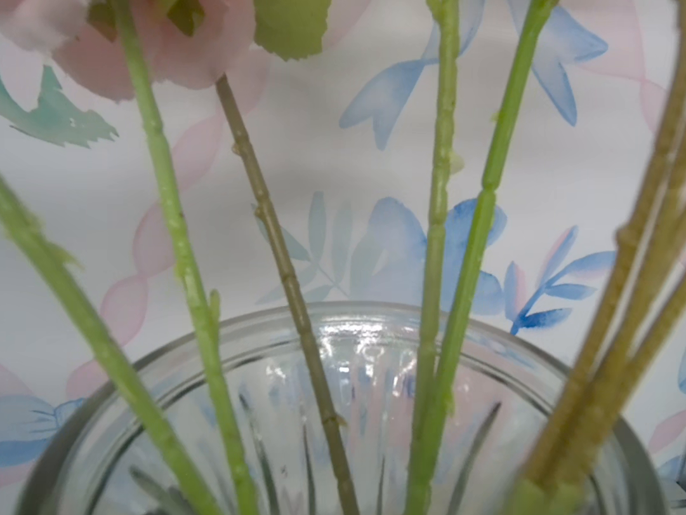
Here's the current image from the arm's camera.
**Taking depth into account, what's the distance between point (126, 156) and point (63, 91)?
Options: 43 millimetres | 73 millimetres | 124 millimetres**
43 millimetres

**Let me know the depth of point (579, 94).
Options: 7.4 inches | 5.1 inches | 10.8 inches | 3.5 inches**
10.8 inches

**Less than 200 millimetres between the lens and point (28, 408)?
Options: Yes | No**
No

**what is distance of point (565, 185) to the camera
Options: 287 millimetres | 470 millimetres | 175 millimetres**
287 millimetres

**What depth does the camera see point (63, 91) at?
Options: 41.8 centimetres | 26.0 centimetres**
26.0 centimetres

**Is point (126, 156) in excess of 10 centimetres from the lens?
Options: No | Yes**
Yes

